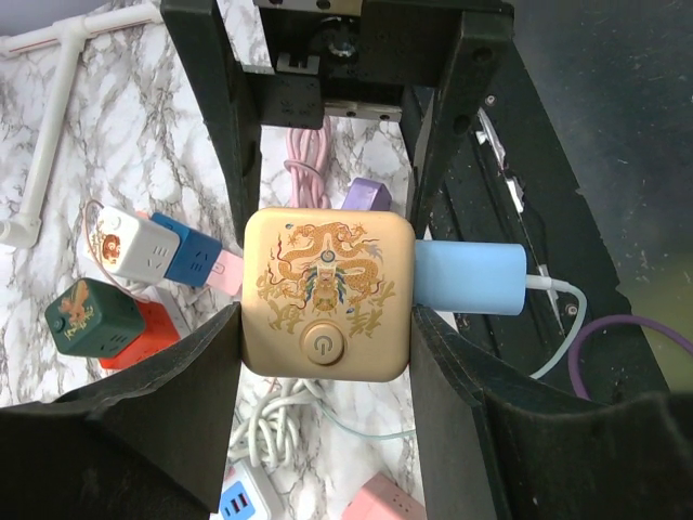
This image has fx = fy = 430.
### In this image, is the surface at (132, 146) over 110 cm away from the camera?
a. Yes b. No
b

